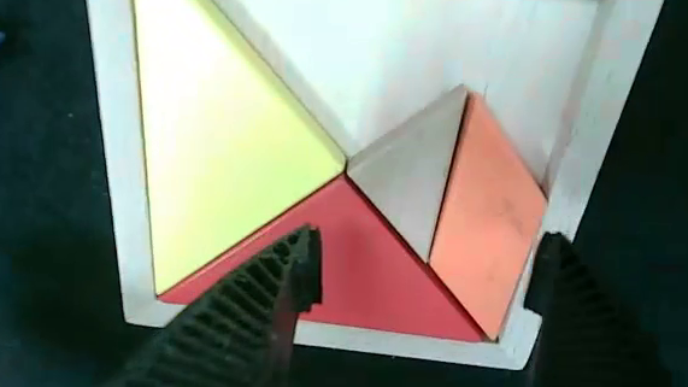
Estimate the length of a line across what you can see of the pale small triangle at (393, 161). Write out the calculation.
Real size ≈ 2.4 cm
Endpoints: (357, 152), (448, 175)
Size in the image = √((448 − 357)² + (175 − 152)²) = 94 px
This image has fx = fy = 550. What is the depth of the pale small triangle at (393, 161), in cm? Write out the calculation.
Depth = focal length × real size ÷ size in the image = 550 × 2.4 ÷ 94 = 14.0 cm
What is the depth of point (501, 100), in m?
0.134
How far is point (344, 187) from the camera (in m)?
0.142
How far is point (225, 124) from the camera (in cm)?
13.7
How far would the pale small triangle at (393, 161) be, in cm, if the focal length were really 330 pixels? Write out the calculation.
Depth = focal length × real size ÷ size in the image = 330 × 2.4 ÷ 94 = 8.4 cm
